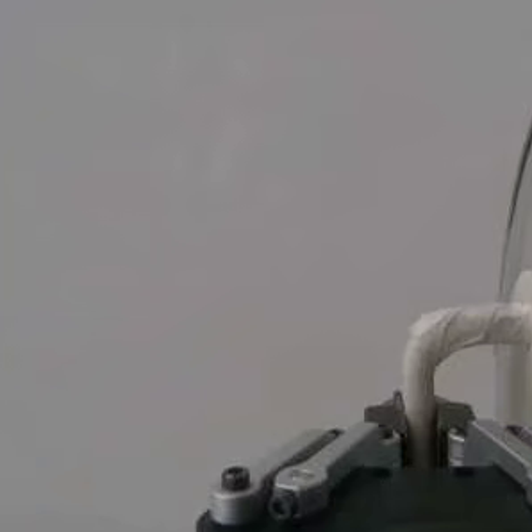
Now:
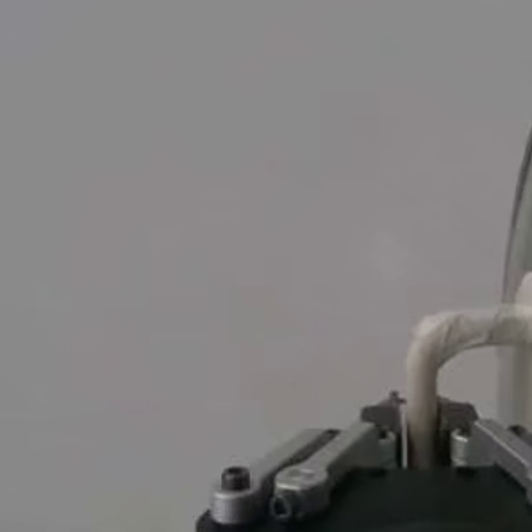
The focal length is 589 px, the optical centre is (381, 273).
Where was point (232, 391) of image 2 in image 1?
[284, 352]
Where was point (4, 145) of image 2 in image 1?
[74, 108]
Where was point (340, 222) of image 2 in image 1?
[392, 191]
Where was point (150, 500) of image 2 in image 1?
[202, 456]
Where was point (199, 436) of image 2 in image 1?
[250, 394]
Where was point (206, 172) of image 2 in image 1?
[264, 140]
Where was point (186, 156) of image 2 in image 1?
[246, 124]
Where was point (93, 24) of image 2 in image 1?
out of view
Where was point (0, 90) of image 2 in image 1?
[72, 55]
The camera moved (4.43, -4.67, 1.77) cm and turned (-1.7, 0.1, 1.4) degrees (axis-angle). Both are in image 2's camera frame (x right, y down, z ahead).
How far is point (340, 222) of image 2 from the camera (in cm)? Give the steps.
Same point in image 1: (392, 191)
Lens distortion: small
Corrected for the turn = (392, 191) rotated by (1.7, -0.1, -1.4) degrees = (389, 173)
Disparity in x = 389 - 340 = 49 px
Pixels from centre = 389 - 381 = 8 px
Depth = (focal length * move right - pixels from centre * move ahead) / disparity = (589 * 4.43 - 8 * 1.77) / 49 = (2609.27 - 14.16) / 49 = 2595.11 / 49 = 53.0 cm
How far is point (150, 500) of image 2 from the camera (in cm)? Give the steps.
Same point in image 1: (202, 456)
Lens distortion: small
Corrected for the turn = (202, 456) rotated by (1.7, -0.1, -1.4) degrees = (207, 441)
Disparity in y = 441 - 500 = -59 px
Pixels from centre = 441 - 273 = 168 px
Depth = (focal length * move down - pixels from centre * move ahead) / disparity = (589 * (-4.67) - 168 * 1.77) / (-59) = (-2750.63 - 297.36) / (-59) = -3047.99 / (-59) = 51.7 cm
